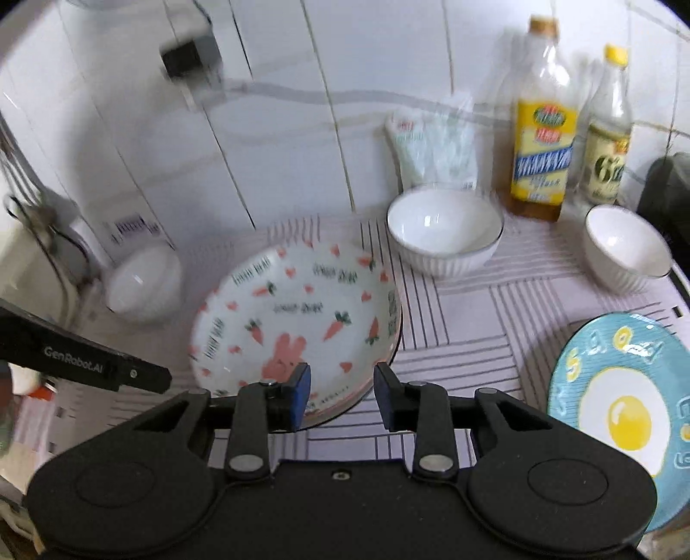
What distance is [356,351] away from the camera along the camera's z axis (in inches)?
10.89

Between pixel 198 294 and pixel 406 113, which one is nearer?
pixel 406 113

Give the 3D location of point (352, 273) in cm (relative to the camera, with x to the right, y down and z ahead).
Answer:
(1.2, -2.5, 32.5)

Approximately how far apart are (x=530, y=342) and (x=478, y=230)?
137mm

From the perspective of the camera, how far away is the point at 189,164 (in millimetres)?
382

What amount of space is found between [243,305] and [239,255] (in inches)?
4.74

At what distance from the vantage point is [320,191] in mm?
430

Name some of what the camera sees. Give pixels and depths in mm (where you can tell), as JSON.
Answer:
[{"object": "white bowl", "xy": [142, 284], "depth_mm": 393}, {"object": "blue egg plate", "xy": [621, 405]}, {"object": "plastic packet", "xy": [431, 151], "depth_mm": 335}, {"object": "rabbit-and-carrot plate", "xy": [298, 328], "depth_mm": 305}]

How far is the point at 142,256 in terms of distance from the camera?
1.295 feet

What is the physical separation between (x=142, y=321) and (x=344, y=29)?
0.425 metres

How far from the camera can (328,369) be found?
272 millimetres

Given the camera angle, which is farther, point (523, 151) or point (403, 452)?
point (523, 151)

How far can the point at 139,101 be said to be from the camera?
29.8cm

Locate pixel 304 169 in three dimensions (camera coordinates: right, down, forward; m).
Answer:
(-0.049, -0.173, 0.404)

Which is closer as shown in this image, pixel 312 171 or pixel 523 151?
pixel 523 151

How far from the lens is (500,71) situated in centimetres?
28.6

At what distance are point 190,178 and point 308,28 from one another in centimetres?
26.0

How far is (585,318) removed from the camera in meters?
0.260
